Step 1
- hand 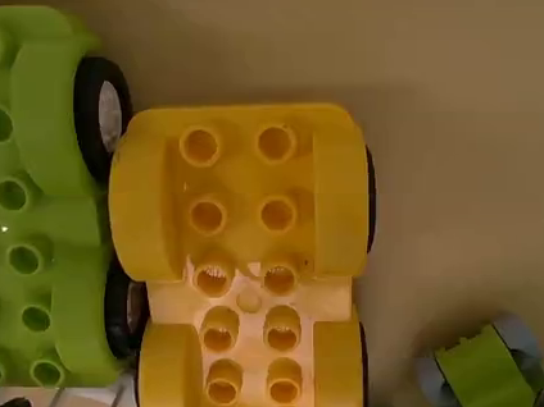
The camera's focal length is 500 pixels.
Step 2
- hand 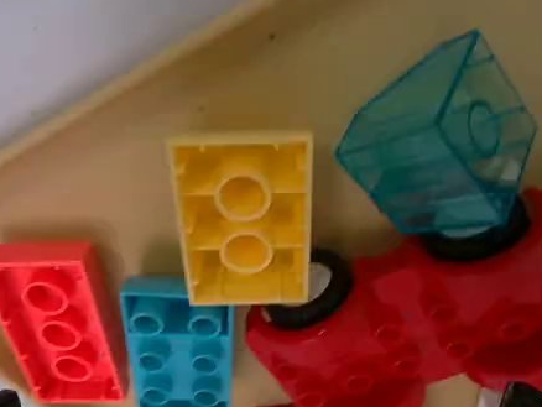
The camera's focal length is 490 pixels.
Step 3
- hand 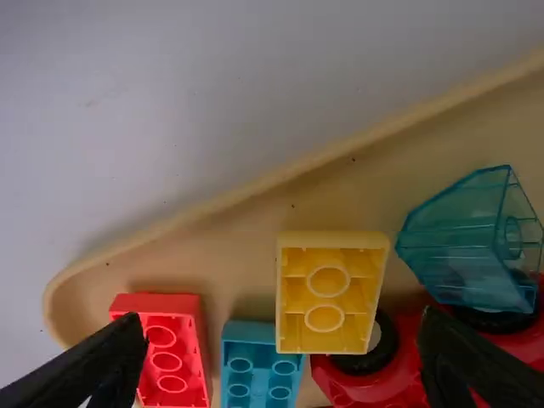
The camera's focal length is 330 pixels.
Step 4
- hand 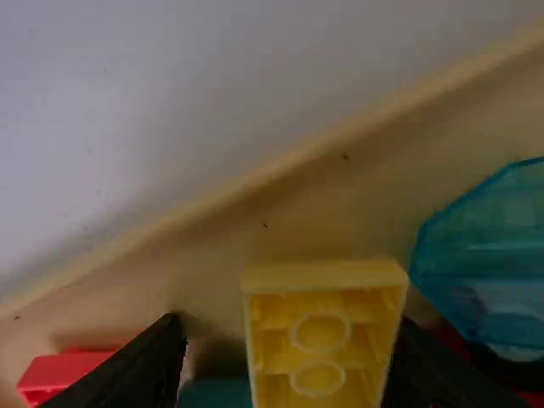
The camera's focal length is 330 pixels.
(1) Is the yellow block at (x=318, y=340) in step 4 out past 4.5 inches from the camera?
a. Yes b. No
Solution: b.
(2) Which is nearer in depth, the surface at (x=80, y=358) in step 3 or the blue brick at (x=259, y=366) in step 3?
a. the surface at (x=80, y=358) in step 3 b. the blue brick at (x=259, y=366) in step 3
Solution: a.
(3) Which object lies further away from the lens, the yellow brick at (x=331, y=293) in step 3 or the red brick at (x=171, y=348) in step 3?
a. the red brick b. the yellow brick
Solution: a.
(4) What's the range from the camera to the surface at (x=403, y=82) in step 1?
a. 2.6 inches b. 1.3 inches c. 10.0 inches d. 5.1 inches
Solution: d.
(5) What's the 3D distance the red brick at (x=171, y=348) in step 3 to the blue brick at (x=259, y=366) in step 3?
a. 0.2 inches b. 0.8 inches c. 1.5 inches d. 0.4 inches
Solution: c.
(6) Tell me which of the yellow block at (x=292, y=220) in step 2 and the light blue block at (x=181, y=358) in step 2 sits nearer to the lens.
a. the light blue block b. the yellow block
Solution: b.
